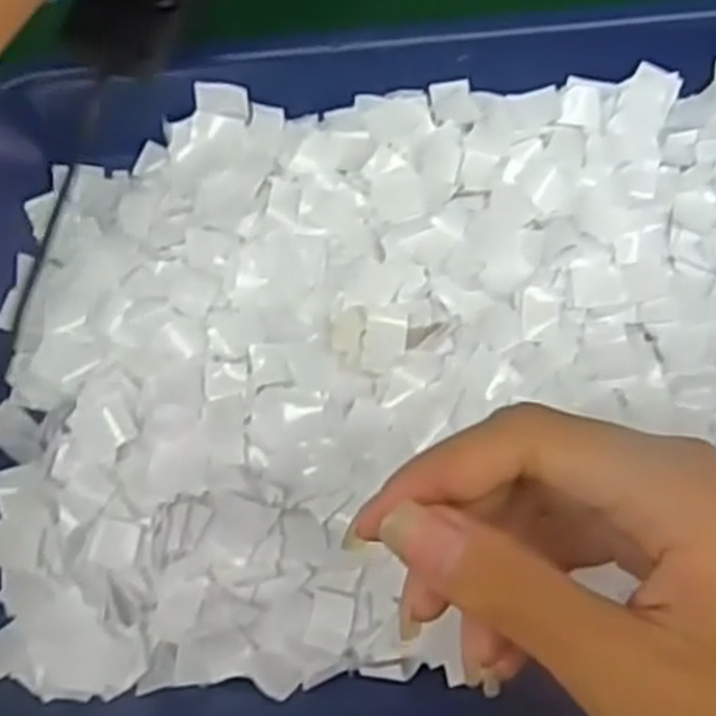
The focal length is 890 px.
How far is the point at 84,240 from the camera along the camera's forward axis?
0.352 metres

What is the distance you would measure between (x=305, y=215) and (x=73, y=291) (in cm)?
9.0

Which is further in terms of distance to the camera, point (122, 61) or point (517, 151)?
point (517, 151)

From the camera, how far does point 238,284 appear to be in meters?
0.337

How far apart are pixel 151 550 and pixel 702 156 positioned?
0.246m

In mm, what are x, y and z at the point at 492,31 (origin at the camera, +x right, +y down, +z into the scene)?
(51, -124, 325)

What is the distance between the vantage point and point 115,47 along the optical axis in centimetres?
30.1

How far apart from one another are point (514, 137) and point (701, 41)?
0.079m

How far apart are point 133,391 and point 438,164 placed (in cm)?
14.0

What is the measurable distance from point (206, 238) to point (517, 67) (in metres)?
0.135

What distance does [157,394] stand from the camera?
329mm

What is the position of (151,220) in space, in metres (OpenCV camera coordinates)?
(-0.078, -0.054, 0.352)

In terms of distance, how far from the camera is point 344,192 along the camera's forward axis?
13.33 inches

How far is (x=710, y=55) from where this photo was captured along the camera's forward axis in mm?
320

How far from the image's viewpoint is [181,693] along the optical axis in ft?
1.029

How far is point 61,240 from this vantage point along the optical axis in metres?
0.354

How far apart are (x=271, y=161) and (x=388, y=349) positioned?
0.291 ft

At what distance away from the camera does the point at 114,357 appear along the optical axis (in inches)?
13.16

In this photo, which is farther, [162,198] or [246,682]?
[162,198]

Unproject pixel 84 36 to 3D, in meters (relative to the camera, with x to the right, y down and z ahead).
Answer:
(-0.090, -0.108, 0.300)

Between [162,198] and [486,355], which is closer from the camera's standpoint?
[486,355]
